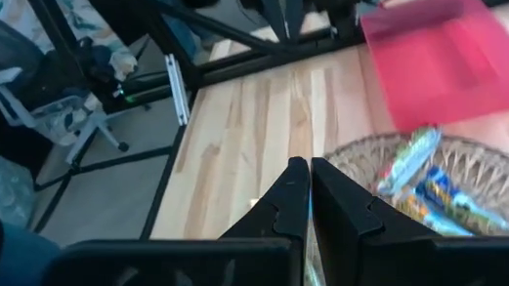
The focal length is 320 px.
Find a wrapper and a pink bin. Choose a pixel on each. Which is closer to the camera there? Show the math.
Wrapper: at (441, 193), depth ≈ 36.8 cm
Pink bin: at (456, 69), depth ≈ 51.4 cm
Depths: 36.8 < 51.4
Closer: wrapper
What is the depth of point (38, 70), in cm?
201.5
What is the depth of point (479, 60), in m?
0.510
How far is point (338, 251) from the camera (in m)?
0.075
